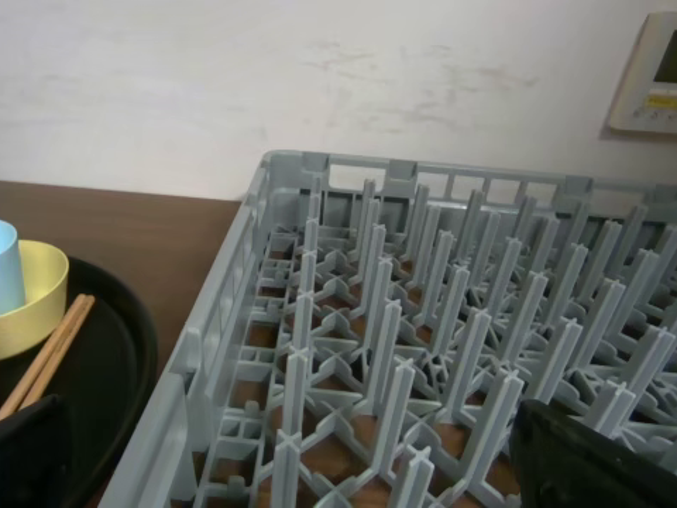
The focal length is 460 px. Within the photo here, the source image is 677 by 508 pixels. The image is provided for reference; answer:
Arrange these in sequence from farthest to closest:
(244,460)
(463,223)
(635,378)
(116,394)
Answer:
1. (463,223)
2. (635,378)
3. (116,394)
4. (244,460)

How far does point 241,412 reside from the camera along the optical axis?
0.945 ft

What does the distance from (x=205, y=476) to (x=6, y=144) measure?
0.58m

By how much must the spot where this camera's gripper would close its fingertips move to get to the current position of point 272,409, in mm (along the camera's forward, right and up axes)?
(201, -33, -67)

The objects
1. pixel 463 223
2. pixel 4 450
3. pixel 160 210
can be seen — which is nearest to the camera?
pixel 4 450

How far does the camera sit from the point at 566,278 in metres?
0.41

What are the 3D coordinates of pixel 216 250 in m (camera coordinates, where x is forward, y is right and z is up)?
(0.507, -0.138, 0.004)

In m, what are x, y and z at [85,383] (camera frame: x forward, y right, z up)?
(0.309, -0.180, -0.092)

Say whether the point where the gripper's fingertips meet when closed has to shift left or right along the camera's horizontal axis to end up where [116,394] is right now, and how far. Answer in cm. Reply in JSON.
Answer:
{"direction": "left", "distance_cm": 14.4}

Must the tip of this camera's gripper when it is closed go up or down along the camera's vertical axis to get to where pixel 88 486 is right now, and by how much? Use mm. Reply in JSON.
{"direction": "down", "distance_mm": 90}

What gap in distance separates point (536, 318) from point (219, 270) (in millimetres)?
305

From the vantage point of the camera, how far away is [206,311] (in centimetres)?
23.7

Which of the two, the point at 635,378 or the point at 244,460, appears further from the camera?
the point at 635,378

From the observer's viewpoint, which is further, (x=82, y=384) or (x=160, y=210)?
(x=160, y=210)

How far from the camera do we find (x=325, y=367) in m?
0.33

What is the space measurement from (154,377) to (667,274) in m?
0.52

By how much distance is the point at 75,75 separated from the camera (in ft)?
1.79

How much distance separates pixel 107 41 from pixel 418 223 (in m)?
0.43

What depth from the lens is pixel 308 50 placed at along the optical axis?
540mm

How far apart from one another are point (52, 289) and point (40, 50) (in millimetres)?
384

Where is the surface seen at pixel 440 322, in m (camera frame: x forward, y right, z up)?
(0.368, 0.079, -0.053)

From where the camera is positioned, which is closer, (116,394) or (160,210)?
(116,394)

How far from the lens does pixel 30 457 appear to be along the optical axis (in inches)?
2.96

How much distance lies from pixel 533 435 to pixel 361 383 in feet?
0.84

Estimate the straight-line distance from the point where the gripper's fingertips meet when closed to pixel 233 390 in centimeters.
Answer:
22.9

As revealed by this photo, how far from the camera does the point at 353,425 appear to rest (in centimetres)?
30.4

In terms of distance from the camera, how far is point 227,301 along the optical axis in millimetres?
280
